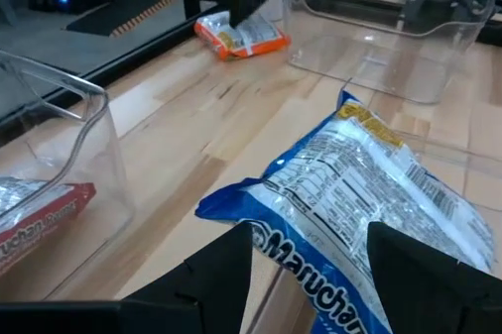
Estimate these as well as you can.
I need to line up with the top blue packet located at <338, 187>. How far sideways in centimetres? Answer in JSON. Count left as positive. -> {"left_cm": -1.5}
Looking down the gripper's axis, how far ahead of the tips is the top blue packet located at <338, 187> in centimetres? Answer in JSON. -> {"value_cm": 3.0}
